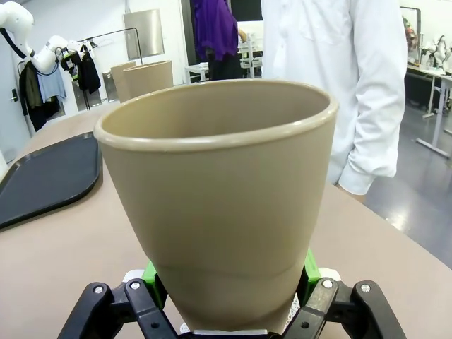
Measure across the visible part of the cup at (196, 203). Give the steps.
Actual size ≈ 6.2 cm
Endpoints: (121, 201), (318, 208)
Size in pixels = √((318 − 121)² + (208 − 201)²) = 197 px
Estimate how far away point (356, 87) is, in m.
0.48
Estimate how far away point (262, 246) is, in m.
0.07
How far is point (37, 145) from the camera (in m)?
0.62
